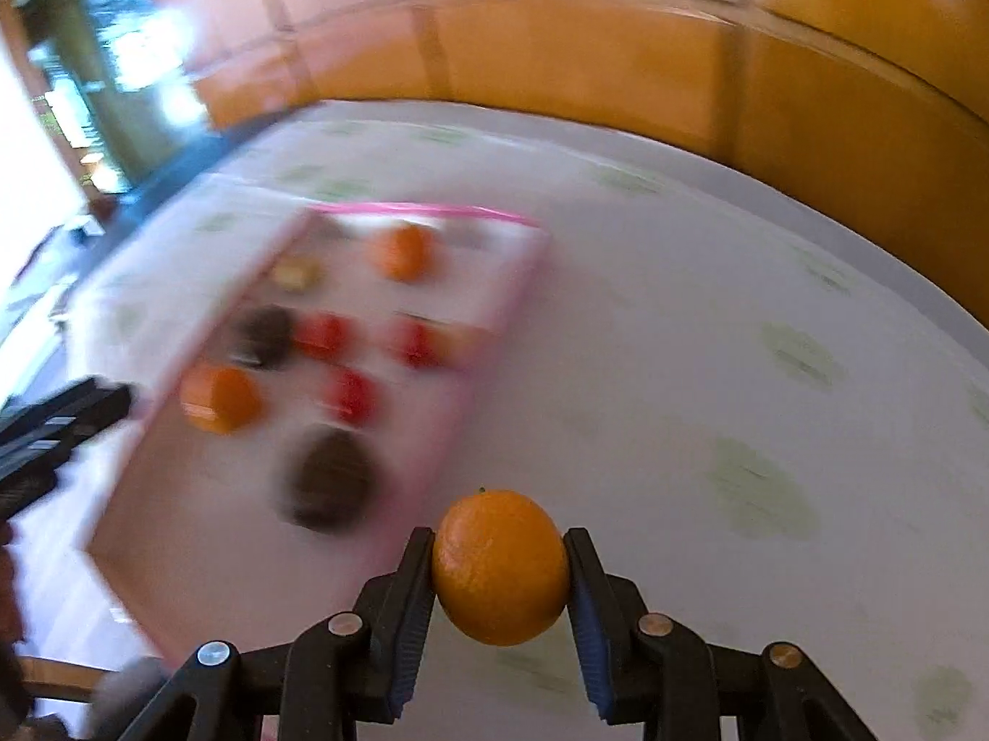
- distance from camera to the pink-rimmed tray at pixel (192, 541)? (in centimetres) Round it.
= 20
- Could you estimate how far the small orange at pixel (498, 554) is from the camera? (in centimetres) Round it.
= 9
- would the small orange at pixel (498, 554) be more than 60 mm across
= No
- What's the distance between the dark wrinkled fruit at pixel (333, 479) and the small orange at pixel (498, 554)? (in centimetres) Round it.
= 11
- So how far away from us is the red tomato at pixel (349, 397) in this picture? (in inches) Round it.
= 8
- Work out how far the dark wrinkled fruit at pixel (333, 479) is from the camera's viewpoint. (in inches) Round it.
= 7
